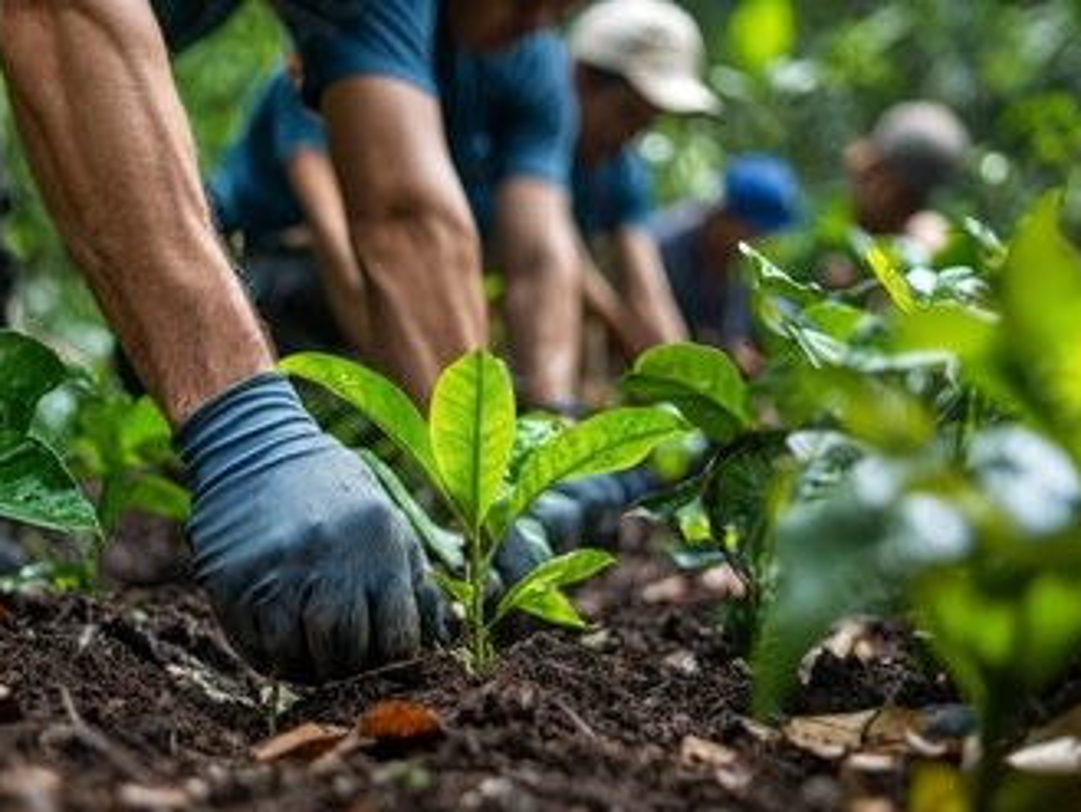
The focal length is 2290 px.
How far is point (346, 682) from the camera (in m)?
1.188
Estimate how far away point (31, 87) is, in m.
1.246
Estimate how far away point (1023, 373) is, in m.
0.885
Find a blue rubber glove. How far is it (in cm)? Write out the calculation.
Location: (300, 540)
Edge pixels: (211, 399), (379, 662)
Size in the image = sqrt((379 - 211)^2 + (662 - 399)^2) = 312 px
Actual size: about 16.0 cm
Distance = focal length * actual size / size in the image = 2290 * 16.0 / 312 = 117.4 cm
